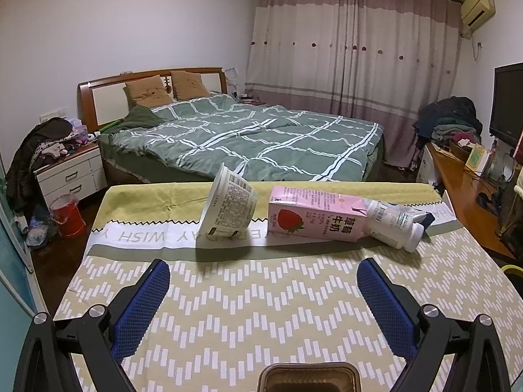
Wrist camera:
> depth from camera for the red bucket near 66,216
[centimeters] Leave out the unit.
117.2
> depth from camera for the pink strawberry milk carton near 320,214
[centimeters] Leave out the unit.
26.8
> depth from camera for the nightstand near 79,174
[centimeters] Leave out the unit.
136.1
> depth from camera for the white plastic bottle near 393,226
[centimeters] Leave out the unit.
25.6
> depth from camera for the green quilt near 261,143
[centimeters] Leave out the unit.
116.5
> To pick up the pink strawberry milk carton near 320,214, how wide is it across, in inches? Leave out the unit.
2.4
